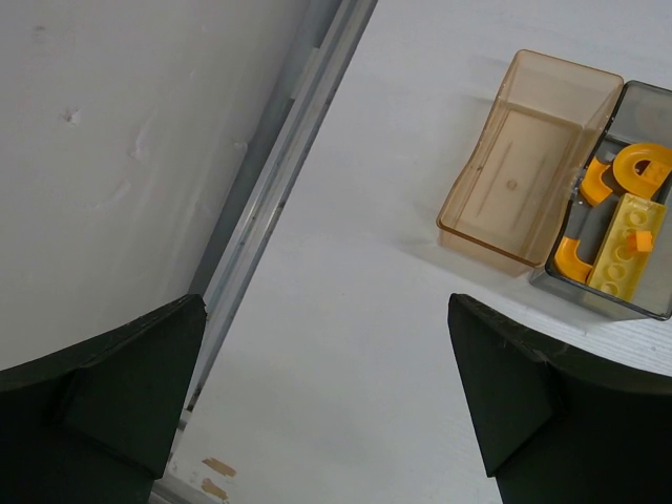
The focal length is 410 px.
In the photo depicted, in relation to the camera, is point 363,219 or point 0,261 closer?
point 0,261

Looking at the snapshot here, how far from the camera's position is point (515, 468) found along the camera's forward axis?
95 millimetres

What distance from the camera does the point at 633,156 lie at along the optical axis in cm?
33.7

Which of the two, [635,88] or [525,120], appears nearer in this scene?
[635,88]

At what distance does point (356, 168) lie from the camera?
393mm

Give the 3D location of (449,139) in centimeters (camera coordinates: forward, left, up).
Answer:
(38.2, -10.3, 11.1)

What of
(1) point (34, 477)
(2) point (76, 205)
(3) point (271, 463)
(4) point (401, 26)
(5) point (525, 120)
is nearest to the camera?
(1) point (34, 477)

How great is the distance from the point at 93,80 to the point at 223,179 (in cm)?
19.3

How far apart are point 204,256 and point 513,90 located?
355mm

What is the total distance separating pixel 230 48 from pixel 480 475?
0.433 metres

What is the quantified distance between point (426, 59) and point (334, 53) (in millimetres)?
108

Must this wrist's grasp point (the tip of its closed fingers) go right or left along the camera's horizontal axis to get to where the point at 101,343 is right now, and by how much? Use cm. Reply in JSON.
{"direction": "left", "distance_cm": 5.1}

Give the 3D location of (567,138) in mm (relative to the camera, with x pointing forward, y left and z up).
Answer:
(361, -202, 106)

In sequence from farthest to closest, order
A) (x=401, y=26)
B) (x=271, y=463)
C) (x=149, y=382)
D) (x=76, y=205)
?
(x=401, y=26)
(x=271, y=463)
(x=76, y=205)
(x=149, y=382)

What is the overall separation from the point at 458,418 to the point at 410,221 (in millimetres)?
170

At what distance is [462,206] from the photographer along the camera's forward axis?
364mm

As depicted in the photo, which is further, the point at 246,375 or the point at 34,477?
the point at 246,375

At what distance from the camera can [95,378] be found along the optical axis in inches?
3.37

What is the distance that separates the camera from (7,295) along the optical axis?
0.262 metres

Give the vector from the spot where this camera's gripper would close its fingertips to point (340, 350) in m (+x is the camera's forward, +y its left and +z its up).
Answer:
(0.207, -0.007, -0.064)

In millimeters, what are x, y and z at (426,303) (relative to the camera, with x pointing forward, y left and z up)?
(352, -75, -39)

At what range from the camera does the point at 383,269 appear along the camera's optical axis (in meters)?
0.366

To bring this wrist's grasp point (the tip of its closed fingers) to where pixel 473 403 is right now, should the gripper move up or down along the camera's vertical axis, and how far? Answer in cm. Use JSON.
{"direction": "down", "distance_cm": 2.8}

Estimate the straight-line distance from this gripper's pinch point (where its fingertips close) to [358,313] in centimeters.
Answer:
21.5

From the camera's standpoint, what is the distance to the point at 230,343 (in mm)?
377

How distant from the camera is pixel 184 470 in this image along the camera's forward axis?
0.358m

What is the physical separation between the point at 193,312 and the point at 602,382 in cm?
12.0
